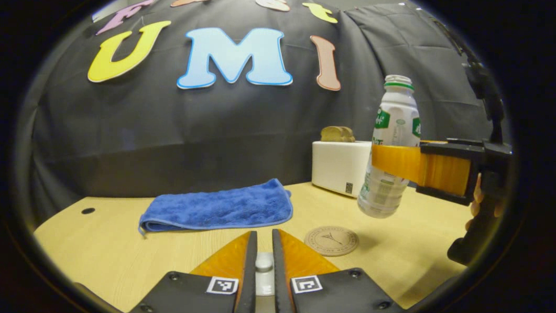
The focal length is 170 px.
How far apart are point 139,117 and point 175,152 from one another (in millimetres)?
203

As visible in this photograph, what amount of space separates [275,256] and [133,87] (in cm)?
68.6

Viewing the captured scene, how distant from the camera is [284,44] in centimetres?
55.1

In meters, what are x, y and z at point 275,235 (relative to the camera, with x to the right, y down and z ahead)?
(-0.001, 0.076, 0.129)

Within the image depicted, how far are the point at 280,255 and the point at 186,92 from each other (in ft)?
1.901

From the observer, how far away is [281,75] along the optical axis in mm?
563

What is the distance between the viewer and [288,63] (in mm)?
567

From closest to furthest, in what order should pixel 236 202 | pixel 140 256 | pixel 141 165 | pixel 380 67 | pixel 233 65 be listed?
pixel 140 256 → pixel 236 202 → pixel 141 165 → pixel 233 65 → pixel 380 67

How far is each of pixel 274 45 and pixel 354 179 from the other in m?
0.621

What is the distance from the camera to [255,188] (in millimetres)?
509

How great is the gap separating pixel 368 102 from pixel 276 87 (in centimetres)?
47.6

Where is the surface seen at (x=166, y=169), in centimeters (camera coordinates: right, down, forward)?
(-37.1, 4.6, 48.1)

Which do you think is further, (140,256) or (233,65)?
(233,65)

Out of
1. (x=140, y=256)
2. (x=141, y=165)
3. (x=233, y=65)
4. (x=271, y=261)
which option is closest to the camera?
(x=271, y=261)

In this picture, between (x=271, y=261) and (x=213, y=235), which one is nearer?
(x=271, y=261)

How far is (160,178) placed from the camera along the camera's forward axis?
47.6cm

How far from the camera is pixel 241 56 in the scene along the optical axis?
1.678 feet

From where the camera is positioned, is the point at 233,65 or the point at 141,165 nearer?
the point at 141,165

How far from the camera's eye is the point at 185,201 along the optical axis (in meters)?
0.399

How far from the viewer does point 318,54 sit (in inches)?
23.76

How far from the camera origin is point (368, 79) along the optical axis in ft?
2.333

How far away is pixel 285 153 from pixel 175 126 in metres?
0.397

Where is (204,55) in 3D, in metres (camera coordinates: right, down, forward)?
(-0.256, -0.421, 0.467)
